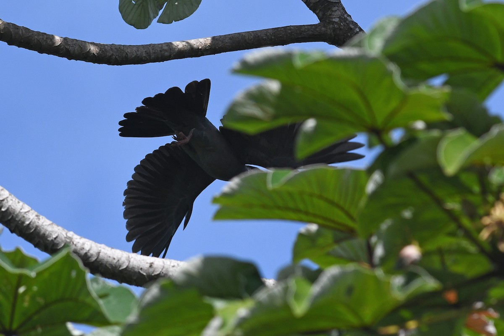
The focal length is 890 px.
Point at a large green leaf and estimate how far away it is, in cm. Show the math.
Pixel: (330, 97)
Edges: (239, 95), (443, 98)
Apparent size = √((443 − 239)² + (98 − 95)²) = 204 px
Real size ≈ 28.9 cm
Depth = focal length × real size / apparent size = 890 × 28.9 / 204 = 126.1 cm
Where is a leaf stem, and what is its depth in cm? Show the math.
Pixel: (451, 216)
Edges: (409, 172), (498, 263)
Apparent size = √((498 − 409)² + (263 − 172)²) = 127 px
Real size ≈ 18.1 cm
Depth = focal length × real size / apparent size = 890 × 18.1 / 127 = 126.8 cm
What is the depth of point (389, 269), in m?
1.306
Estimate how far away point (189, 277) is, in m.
1.284
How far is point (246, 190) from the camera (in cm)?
131.3
